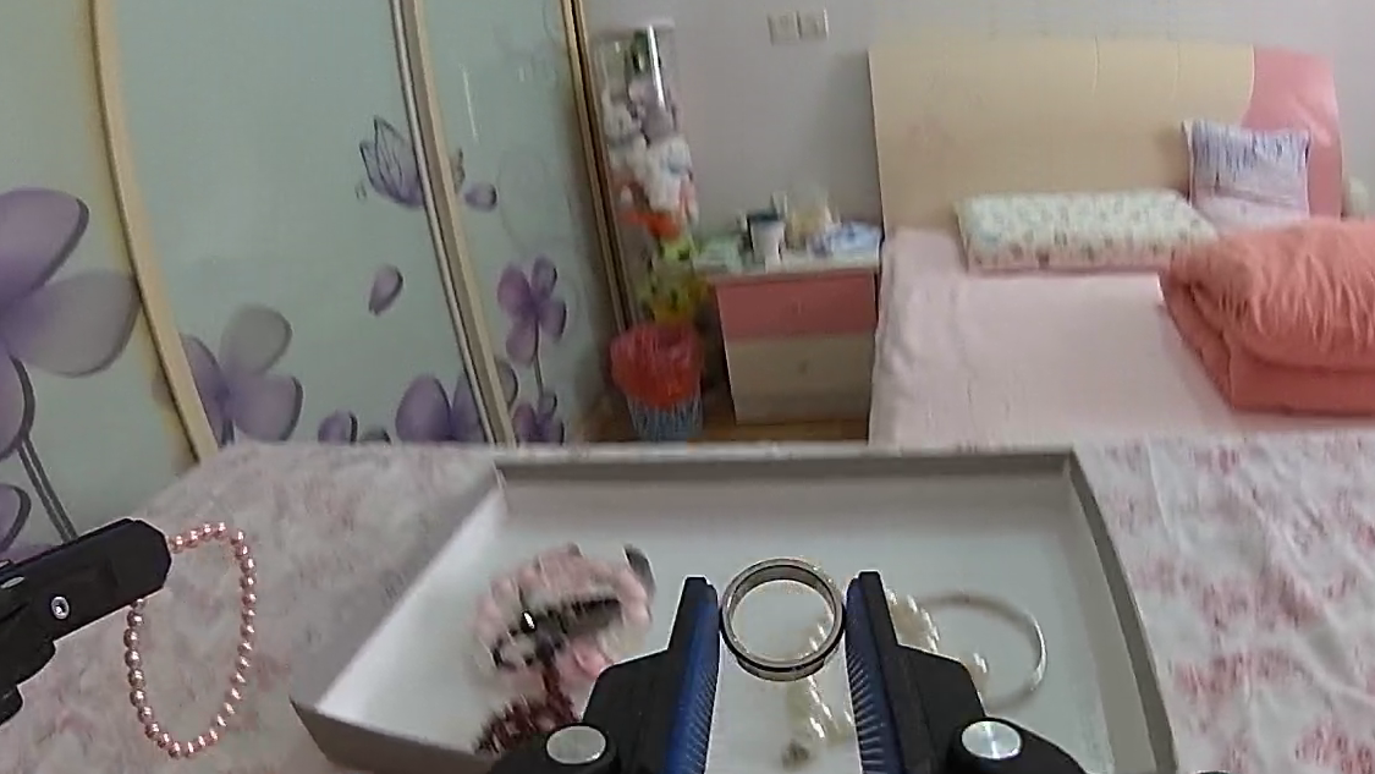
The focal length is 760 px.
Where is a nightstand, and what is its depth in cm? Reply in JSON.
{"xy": [801, 319], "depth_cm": 206.3}
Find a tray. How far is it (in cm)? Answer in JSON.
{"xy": [1012, 523], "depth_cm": 37.1}
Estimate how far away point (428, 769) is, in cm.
23.7
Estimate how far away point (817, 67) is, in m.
2.102
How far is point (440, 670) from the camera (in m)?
0.312
